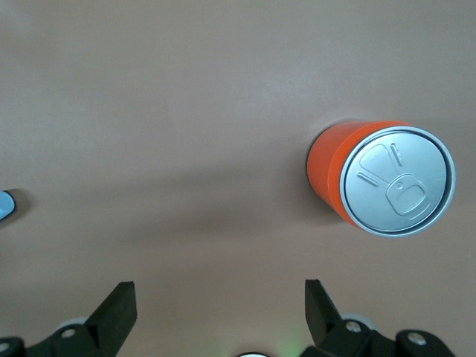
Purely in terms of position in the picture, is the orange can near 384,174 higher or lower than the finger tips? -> Higher
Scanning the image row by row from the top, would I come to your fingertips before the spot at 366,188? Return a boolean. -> False
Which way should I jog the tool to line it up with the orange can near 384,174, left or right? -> right
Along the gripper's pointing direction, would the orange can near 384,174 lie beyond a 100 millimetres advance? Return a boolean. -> True
